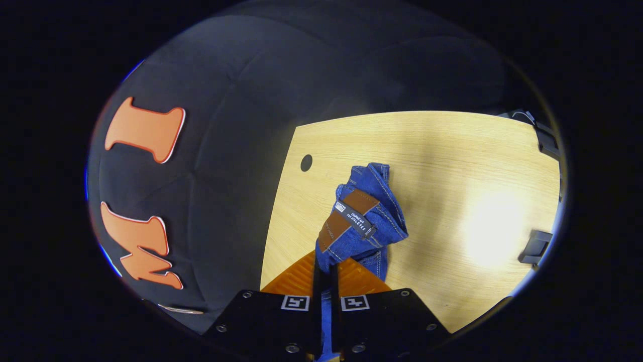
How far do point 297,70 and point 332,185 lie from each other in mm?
452

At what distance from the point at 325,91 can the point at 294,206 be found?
1.593 ft

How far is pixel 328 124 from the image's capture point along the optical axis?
0.442m

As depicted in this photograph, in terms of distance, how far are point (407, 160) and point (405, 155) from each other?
0.54 inches

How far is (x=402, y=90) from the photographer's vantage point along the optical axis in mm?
533

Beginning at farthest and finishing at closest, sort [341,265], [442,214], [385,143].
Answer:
1. [385,143]
2. [442,214]
3. [341,265]

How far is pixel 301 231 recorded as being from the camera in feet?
1.417

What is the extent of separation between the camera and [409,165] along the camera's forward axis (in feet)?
0.813

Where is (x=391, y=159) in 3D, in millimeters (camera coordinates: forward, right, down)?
(277, 127, -54)

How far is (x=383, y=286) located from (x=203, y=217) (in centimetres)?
49.1

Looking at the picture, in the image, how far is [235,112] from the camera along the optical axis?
1.242ft

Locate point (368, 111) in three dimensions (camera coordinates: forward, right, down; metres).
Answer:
(0.634, 0.203, -0.373)

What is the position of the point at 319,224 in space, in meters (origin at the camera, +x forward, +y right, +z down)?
(0.383, -0.009, 0.110)

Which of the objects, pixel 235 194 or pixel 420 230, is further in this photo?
pixel 235 194

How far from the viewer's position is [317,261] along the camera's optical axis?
0.391 feet

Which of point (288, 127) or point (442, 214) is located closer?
point (442, 214)

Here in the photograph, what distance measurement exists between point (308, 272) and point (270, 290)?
3.4 centimetres

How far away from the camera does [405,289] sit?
65 millimetres

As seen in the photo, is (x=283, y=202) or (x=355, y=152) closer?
(x=355, y=152)

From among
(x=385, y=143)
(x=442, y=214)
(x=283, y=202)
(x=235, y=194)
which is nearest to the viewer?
(x=442, y=214)

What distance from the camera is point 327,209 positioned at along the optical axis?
1.230 feet

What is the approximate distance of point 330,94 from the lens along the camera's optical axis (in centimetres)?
52.6

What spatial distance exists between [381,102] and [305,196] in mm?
573
